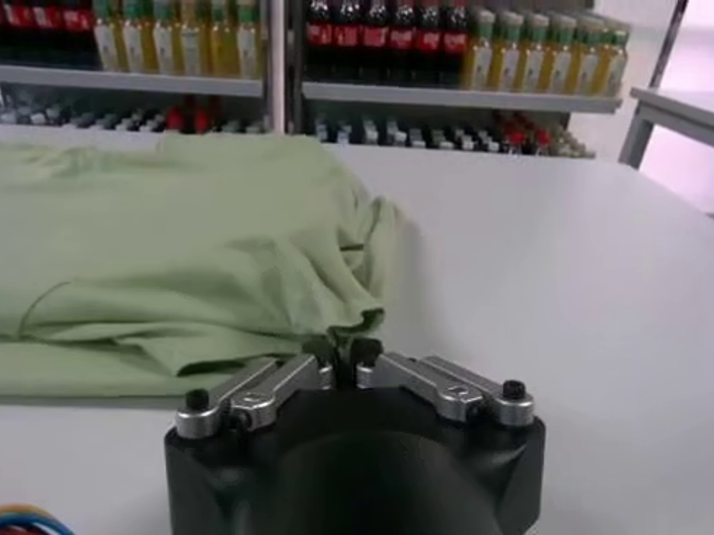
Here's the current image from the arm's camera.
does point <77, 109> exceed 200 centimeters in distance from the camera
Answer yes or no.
no
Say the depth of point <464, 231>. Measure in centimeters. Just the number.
38.1
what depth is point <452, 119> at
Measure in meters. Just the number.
1.577
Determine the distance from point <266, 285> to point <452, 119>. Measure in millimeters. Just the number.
1459
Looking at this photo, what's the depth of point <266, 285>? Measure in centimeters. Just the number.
25.2
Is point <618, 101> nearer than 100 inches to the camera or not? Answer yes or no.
yes
